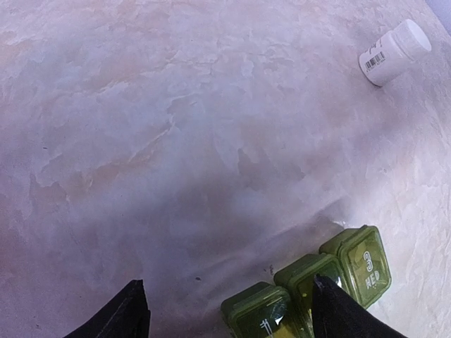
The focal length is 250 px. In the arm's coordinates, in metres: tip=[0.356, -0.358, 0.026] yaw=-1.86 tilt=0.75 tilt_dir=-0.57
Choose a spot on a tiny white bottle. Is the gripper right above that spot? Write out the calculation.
Tiny white bottle: pixel (406, 44)
Where the gripper would land: (219, 284)
Error right in the picture ≈ 0.123 m
Error up in the picture ≈ 0.139 m
Picture right, in the arm's axes = (cos(yaw), sin(yaw)) = (cos(-1.86), sin(-1.86)) = (-0.285, -0.958)
Picture up, in the arm's axes = (-sin(yaw), cos(yaw)) = (0.958, -0.285)
Move = error right · picture right + error up · picture up = 0.123 · (-0.285, -0.958) + 0.139 · (0.958, -0.285) = (0.098, -0.157) m
New position = tip + move = (0.356, -0.358) + (0.098, -0.157) = (0.454, -0.515) m
Length of the move = √(0.098² + (-0.157)²) = 0.185 m
Lined up (within 0.02 m)? 0.185 ≥ 0.02, so no
